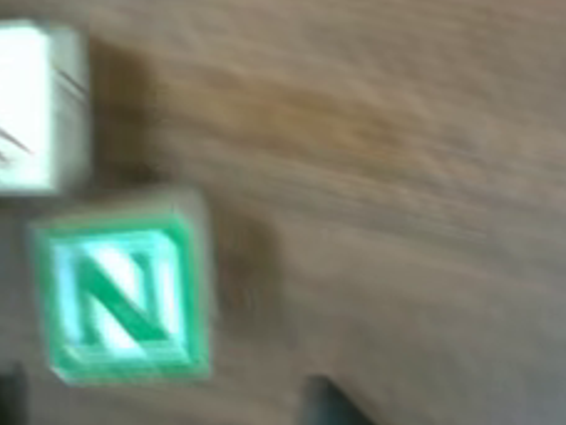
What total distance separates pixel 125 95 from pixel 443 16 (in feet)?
0.224

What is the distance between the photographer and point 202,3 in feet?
0.546

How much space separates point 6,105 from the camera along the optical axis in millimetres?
140

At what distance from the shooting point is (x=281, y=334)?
18.2 centimetres

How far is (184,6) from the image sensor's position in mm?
166

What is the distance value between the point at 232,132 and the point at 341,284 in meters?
0.040

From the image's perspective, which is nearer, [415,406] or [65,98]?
[65,98]

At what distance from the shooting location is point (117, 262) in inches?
5.79

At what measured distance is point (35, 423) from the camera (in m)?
0.186

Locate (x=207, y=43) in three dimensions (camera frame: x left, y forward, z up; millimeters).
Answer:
(16, 168, 36)

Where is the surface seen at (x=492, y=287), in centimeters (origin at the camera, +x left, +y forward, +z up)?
(-4.3, 18.0, -1.5)

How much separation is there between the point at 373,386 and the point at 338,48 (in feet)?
0.240

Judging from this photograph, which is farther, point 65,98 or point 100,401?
point 100,401

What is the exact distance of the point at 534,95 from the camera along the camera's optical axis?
6.75 inches

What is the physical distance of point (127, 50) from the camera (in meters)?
0.168

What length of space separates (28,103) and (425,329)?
0.096 metres

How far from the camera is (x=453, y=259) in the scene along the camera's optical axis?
178 millimetres

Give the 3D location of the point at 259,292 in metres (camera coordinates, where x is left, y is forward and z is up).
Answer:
(0.006, 0.179, -0.017)

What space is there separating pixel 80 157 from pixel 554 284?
10.2cm

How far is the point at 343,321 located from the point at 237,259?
1.04 inches
